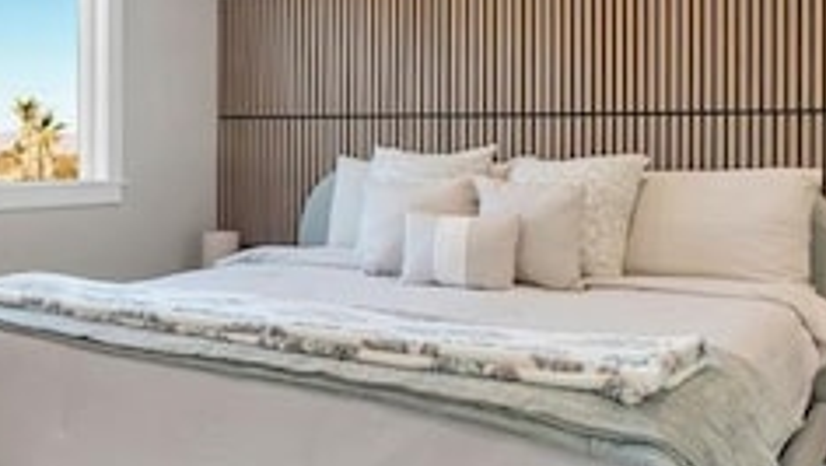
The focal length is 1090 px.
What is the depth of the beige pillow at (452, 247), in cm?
351.2
